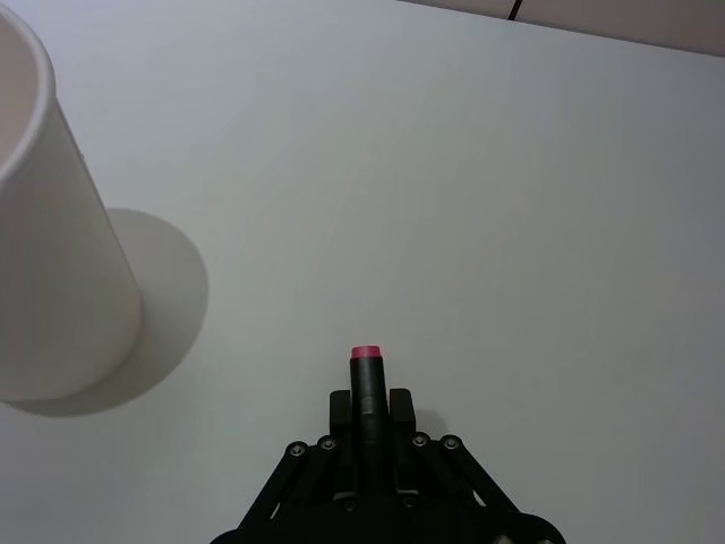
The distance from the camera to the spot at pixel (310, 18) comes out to 289 mm.
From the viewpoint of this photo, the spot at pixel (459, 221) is 248 mm away.
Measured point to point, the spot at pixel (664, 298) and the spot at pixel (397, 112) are 186 mm apart.
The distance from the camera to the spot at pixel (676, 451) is 217 mm.
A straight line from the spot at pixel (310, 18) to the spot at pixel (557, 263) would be 218 mm long.
